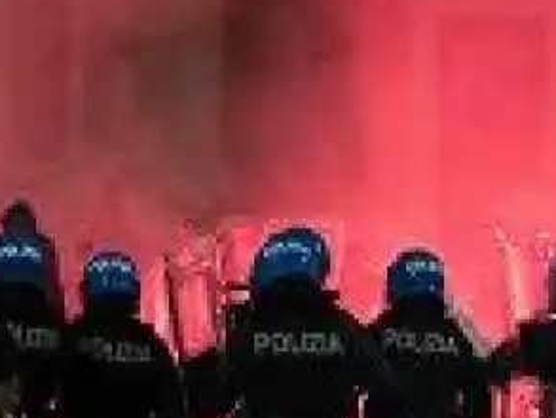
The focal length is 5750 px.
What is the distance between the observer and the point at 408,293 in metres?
18.5

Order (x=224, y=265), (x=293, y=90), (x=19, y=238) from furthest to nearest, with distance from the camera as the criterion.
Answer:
(x=293, y=90) > (x=224, y=265) > (x=19, y=238)

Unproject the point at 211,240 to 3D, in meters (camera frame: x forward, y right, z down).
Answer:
(29.90, -0.34, 0.16)

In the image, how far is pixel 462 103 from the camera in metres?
39.7

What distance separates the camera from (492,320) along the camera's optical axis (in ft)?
111

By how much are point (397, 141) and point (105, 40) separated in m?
8.47

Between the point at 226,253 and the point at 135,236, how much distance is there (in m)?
3.11

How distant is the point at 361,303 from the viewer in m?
32.1

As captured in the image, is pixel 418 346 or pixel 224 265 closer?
pixel 418 346

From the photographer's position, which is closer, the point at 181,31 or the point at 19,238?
the point at 19,238

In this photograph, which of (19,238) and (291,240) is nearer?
(291,240)

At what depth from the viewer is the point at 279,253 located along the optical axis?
16.1 meters

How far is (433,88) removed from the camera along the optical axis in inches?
1542

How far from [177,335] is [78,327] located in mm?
7689

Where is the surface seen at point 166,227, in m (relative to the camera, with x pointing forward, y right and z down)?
(33.14, -0.64, 0.10)

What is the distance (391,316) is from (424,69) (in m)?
20.5

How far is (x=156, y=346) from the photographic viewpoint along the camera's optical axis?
18.9 m

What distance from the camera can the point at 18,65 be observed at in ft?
94.5

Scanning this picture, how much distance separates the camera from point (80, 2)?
29.6m

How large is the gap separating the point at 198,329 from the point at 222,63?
7848 millimetres

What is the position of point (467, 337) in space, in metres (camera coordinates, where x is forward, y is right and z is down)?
(19.18, 0.63, 0.43)

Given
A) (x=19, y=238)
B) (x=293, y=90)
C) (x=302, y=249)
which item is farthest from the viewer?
(x=293, y=90)

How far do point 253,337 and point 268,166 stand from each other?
2171 cm
